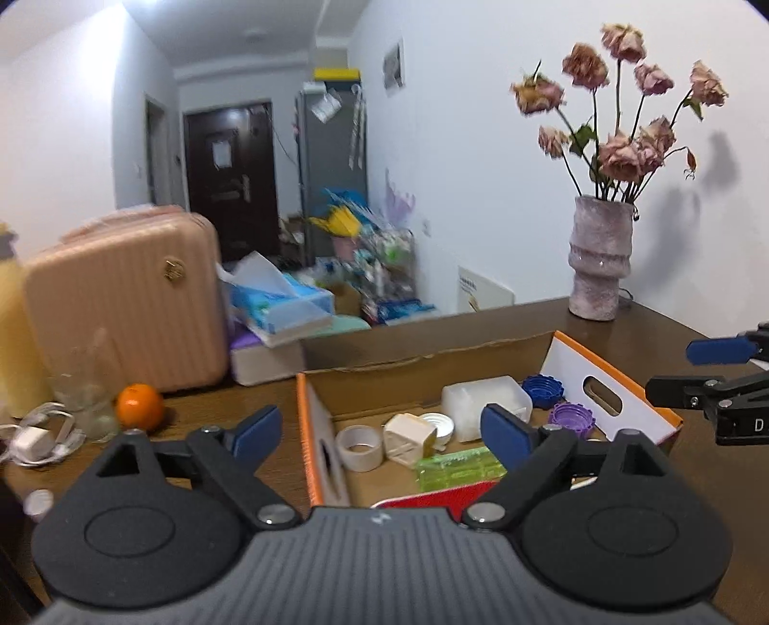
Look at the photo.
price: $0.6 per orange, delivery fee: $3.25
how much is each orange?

each orange costs $0.6.

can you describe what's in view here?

a black gripper with blue pads is in front of an open box holding small things like a white ring, a cream block and blue and purple scalloped pieces. around the box are a pinkish suitcase, a tissue pack, an orange and a tall vase of dried-looking flowers. behind them are white walls, a dark door and a pile of household stuff.

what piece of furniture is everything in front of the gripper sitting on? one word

table

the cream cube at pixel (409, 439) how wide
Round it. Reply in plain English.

roughly 2 in

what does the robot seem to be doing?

it looks like it's reaching toward the open box, maybe to pick something out or put something in.

